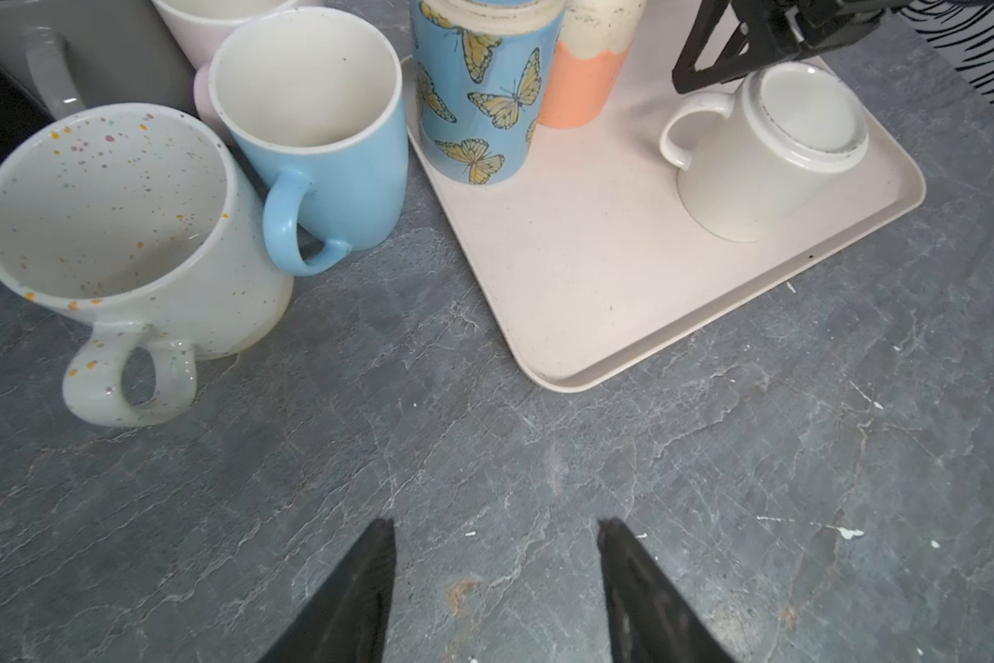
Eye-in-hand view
The tray near <602, 274> is fixed in place; which horizontal direction should the white mug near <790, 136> be shifted to reach it? Answer: left
From the tray near <602, 274>, is the white mug down or up in the frame? Answer: up
